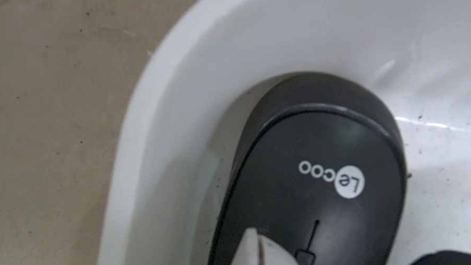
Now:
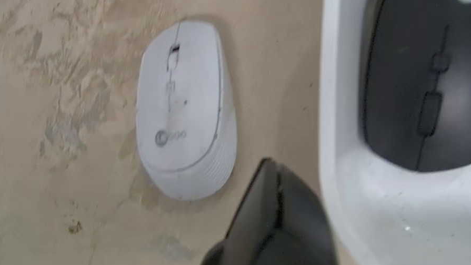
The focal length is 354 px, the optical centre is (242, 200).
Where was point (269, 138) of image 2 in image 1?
out of view
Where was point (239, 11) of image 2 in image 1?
[27, 79]
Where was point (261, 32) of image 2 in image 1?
[59, 122]
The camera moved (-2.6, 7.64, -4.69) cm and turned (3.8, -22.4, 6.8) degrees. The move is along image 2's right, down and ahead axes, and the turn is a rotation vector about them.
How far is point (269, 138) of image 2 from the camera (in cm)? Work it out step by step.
In image 1: out of view, so can't triangulate
Depth by eye ~ 20.1 cm
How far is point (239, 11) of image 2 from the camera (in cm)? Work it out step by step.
In image 1: (27, 79)
Lens distortion: small, but non-square pixels can throw off triangulation
Depth by eye ~ 20.6 cm
